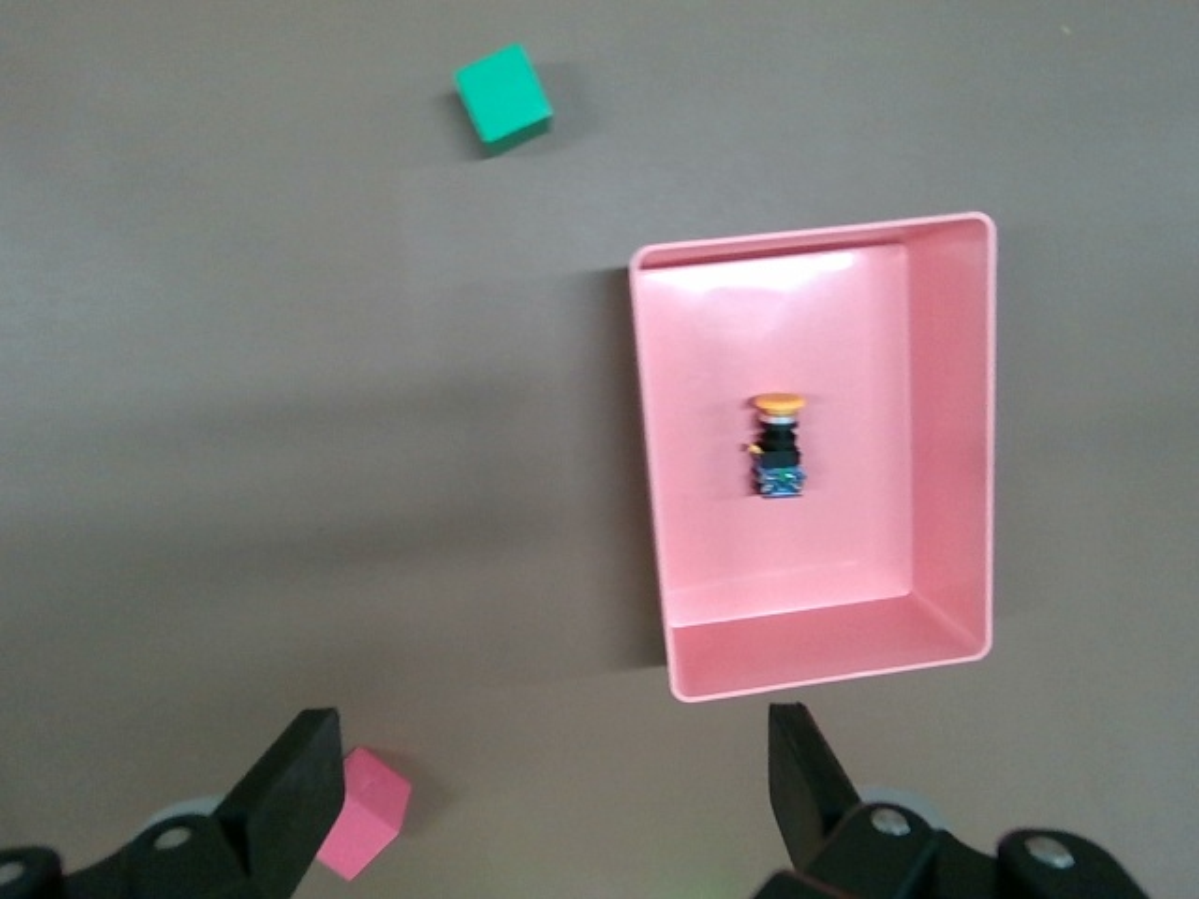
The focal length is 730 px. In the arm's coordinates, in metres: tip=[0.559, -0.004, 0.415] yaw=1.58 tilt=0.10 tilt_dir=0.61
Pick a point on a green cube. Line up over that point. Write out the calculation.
Green cube: pixel (501, 92)
Spot straight below the gripper: (555, 425)
Offset right in the picture ≈ -0.031 m
Offset up in the picture ≈ 0.232 m
Picture right, in the arm's axes = (cos(yaw), sin(yaw)) = (cos(1.58), sin(1.58)) = (-0.009, 1.000)
Picture up, in the arm's axes = (-sin(yaw), cos(yaw)) = (-1.000, -0.009)
Move = offset right × picture right + offset up × picture up = -0.031 × (-0.009, 1.000) + 0.232 × (-1.000, -0.009) = (-0.232, -0.033) m
Goal = tip + move = (0.559, -0.004) + (-0.232, -0.033) = (0.327, -0.037) m
Distance to move = √((-0.232)² + (-0.033)²) = 0.234 m
Lined up before moving (within 0.02 m)? 0.234 ≥ 0.02, so no
